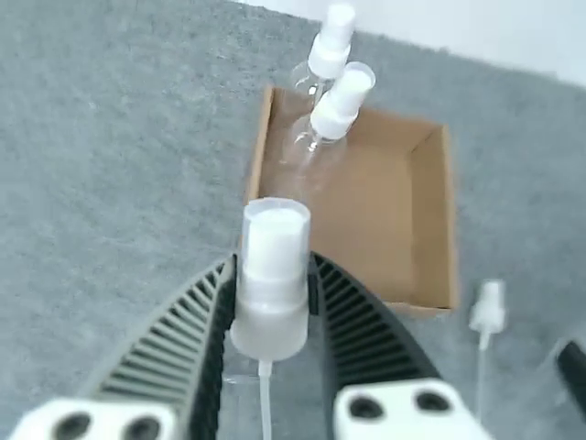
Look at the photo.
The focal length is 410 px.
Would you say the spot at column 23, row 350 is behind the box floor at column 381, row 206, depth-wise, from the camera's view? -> no
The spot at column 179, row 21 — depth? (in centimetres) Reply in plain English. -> The spot at column 179, row 21 appears at a camera distance of 40.8 centimetres.
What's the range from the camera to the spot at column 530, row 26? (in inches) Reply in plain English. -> From the viewpoint of this photo, the spot at column 530, row 26 is 16.0 inches away.
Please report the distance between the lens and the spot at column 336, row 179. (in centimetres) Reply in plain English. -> In this image, the depth of the spot at column 336, row 179 is roughly 37.2 centimetres.
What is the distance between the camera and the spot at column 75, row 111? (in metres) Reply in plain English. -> Seen from the camera, the spot at column 75, row 111 lies at a depth of 0.346 metres.
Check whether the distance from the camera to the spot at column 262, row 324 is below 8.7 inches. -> yes
